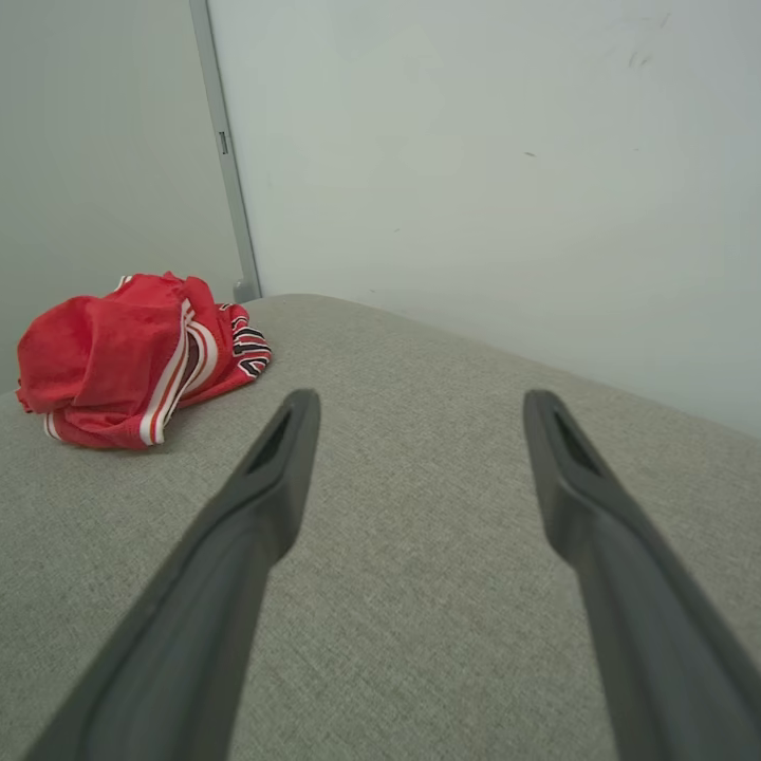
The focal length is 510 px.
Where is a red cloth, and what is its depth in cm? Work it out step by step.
Location: (134, 352)
Opposite edges: (92, 297), (171, 412)
Apparent size = √((171 - 92)² + (412 - 297)²) = 140 px
True size ≈ 9.8 cm
Depth = focal length × true size / apparent size = 510 × 9.8 / 140 = 35.7 cm
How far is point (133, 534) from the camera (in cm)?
29.9
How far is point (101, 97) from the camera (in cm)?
75.2
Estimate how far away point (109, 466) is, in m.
0.354
